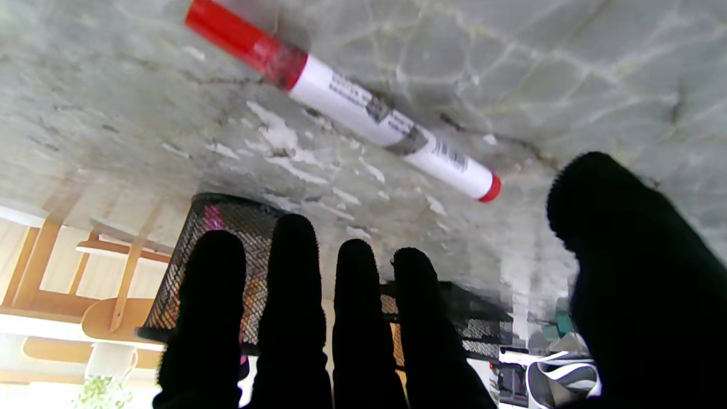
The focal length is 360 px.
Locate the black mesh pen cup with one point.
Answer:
(257,261)

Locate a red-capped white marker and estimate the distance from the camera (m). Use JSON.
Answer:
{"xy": [346, 100], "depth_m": 0.114}

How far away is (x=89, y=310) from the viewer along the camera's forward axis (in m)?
0.44

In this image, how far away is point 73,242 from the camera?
1.495 feet

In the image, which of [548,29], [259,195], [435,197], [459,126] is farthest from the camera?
[259,195]

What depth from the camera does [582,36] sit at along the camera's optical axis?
8.9 cm

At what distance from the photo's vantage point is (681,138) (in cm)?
11.7

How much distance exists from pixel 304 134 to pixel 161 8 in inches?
2.70

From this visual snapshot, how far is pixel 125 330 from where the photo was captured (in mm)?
453

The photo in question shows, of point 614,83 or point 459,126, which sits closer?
point 614,83

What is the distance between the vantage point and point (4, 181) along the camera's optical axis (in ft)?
1.03

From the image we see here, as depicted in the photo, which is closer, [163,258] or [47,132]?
[47,132]

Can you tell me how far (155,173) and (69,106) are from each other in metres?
0.07

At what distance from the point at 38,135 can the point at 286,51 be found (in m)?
0.20

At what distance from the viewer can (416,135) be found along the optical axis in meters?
0.13

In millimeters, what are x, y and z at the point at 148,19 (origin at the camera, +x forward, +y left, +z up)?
(113, 68, 58)

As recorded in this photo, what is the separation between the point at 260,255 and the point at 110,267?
0.33m

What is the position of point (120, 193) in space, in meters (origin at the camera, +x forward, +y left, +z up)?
(0.289, 0.192, 0.009)

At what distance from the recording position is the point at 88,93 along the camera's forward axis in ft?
0.53
